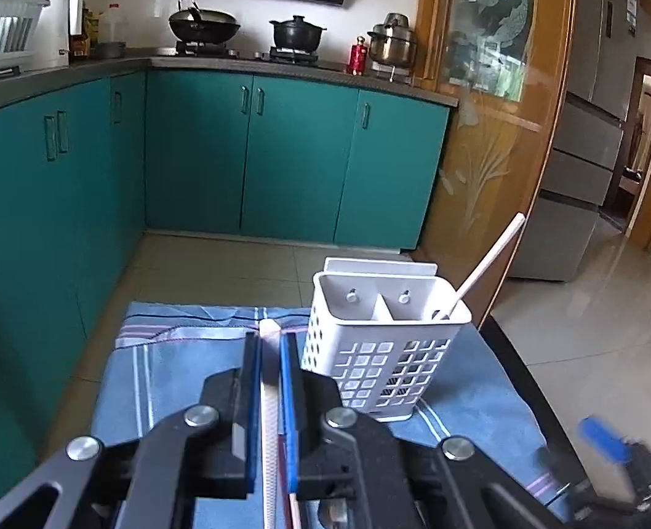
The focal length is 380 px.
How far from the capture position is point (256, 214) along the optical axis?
5.234 ft

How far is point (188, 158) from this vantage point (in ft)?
4.604

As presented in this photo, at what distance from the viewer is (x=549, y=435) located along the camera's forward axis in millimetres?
990

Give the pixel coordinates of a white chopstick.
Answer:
(269, 472)

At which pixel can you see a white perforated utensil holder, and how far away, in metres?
(383, 349), 0.329 metres

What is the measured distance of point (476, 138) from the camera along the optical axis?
1.359 m

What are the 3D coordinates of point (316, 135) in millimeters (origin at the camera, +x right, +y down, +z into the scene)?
(-27, -513, 1451)

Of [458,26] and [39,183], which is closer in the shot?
[39,183]

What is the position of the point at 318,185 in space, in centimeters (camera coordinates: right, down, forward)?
(-2.6, -33.2, 157.1)

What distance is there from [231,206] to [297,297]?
0.493 metres

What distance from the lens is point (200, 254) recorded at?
4.919 feet

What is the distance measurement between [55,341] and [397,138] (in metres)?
1.423

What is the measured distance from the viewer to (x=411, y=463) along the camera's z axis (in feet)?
0.224

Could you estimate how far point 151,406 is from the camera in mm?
351

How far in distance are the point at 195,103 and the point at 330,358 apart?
4.237 ft

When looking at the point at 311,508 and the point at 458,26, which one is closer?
the point at 311,508

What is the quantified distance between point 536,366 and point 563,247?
2.648 ft

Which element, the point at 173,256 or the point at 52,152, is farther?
the point at 173,256

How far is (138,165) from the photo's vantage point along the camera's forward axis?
1280 millimetres

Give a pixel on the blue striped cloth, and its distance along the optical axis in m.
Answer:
(170,380), 0.387 m
